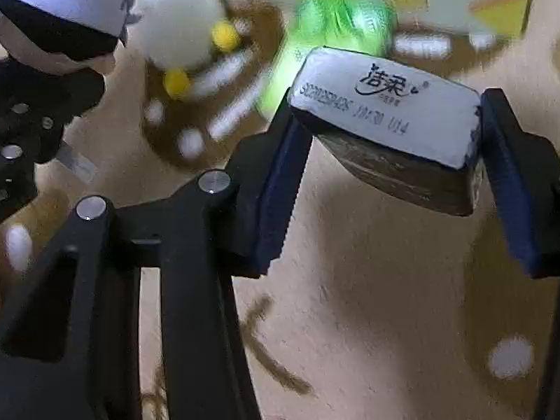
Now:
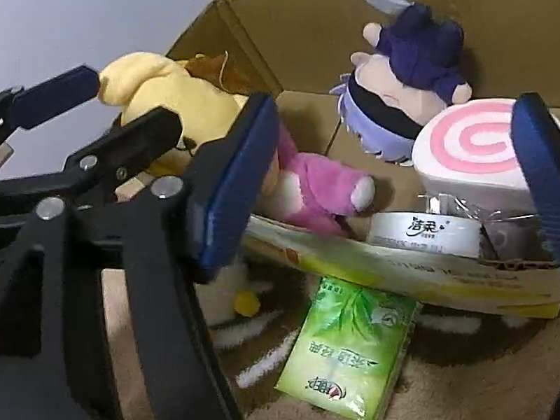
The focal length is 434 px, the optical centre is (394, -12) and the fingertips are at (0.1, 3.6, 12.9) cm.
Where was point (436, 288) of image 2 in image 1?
out of view
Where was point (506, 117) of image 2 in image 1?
out of view
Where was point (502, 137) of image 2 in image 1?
out of view
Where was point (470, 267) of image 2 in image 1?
out of view
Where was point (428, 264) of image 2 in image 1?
out of view
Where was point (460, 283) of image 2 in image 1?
out of view
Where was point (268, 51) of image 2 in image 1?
out of view
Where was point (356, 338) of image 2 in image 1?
[339, 39]
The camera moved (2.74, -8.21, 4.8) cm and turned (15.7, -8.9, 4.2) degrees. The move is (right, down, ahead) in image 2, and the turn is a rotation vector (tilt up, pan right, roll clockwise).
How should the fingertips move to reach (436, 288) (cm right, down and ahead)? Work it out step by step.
Same point in image 1: out of view, so can't triangulate
Depth by eye ≈ 14.6 cm
Right of the camera ≈ 1.7 cm
Down from the camera ≈ 12.3 cm
Offset = (right, down, depth) − fingertips = (1.7, 12.3, 14.6) − (0.1, 3.6, 12.9) = (1.6, 8.7, 1.7) cm
Between the fingers? no
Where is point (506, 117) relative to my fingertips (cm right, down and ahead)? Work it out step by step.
Same point in image 1: out of view, so can't triangulate
Depth by eye ≈ 20.8 cm
Right of the camera ≈ 5.7 cm
Down from the camera ≈ 6.5 cm
Offset = (right, down, depth) − fingertips = (5.7, 6.5, 20.8) − (0.1, 3.6, 12.9) = (5.6, 2.9, 7.9) cm
Between the fingers? no
